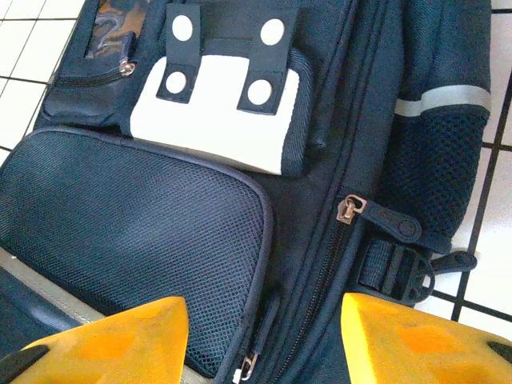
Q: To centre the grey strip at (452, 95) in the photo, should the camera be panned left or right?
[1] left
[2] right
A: 2
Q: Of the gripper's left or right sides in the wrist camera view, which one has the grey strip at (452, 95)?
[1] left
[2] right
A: 2
